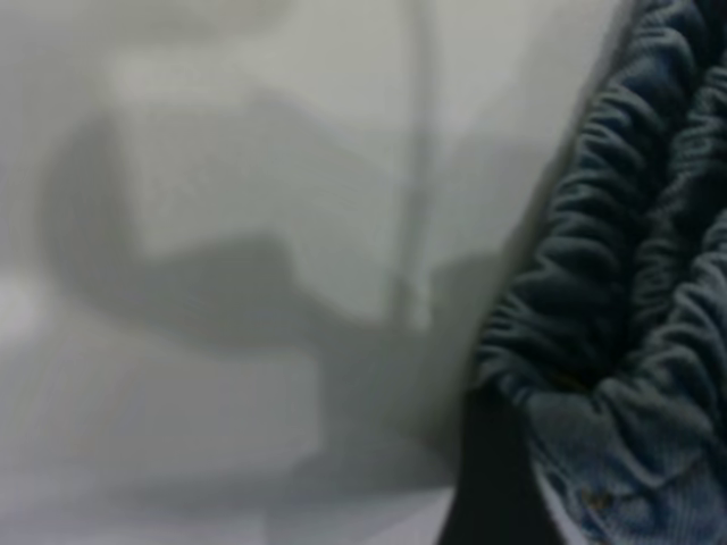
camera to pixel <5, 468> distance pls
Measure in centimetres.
9.2 centimetres
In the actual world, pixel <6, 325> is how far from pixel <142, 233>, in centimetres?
2.1 centimetres
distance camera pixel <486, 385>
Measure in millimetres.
124 millimetres
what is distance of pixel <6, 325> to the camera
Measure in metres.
0.090 metres
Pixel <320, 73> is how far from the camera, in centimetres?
10.7 centimetres
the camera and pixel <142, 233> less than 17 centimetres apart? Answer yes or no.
yes
